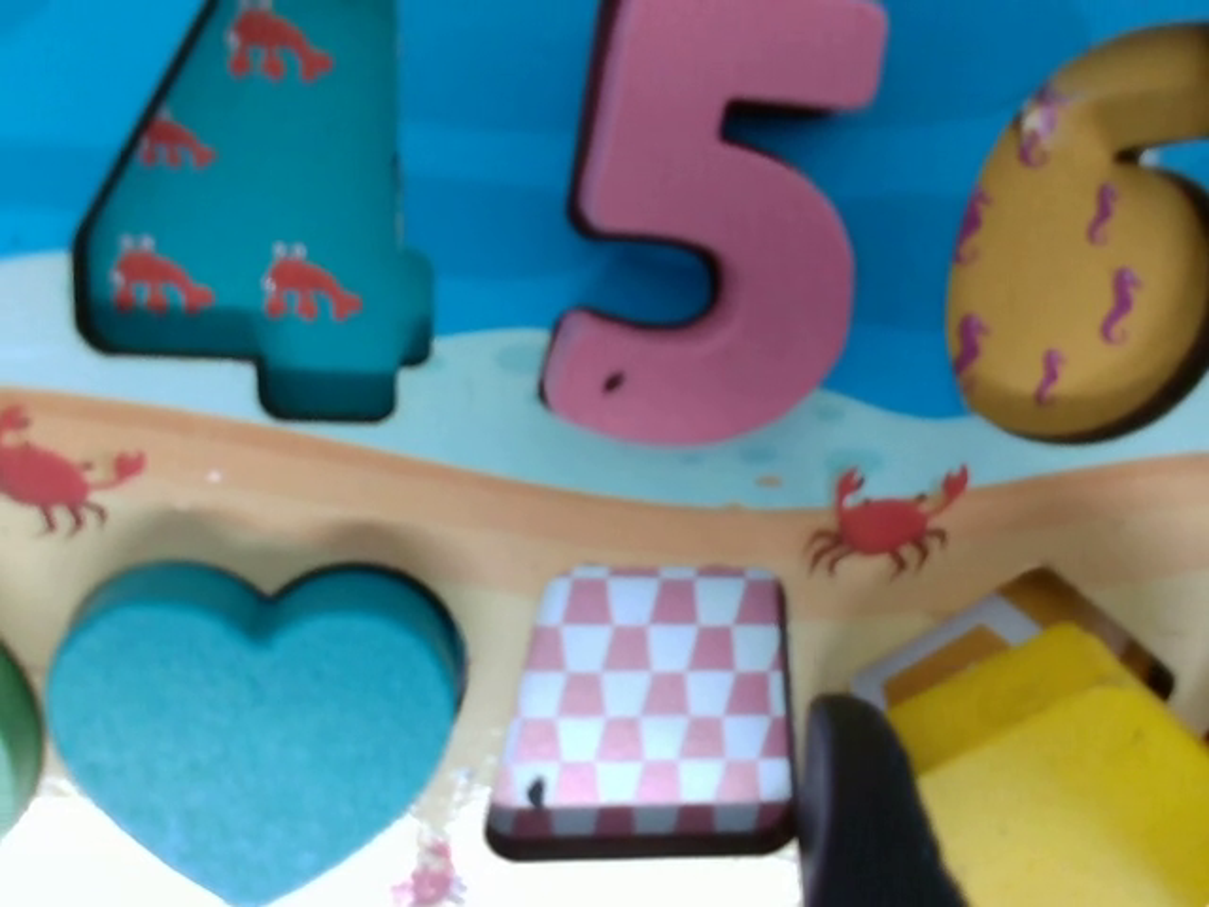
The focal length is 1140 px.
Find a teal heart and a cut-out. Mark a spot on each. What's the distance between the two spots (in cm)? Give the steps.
Teal heart: pixel (254, 732), depth ≈ 10.8 cm
Cut-out: pixel (237, 237), depth ≈ 10.3 cm
Gap in the image plane ≈ 4.6 cm
Depth gap = 10.8 - 10.3 = 0.5 cm
Distance = √(gap in the image plane² + depth gap²) = √(4.6² + 0.5²) = 4.6 cm
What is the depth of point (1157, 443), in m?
0.118
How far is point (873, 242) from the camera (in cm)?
10.7
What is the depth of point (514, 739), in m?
0.125
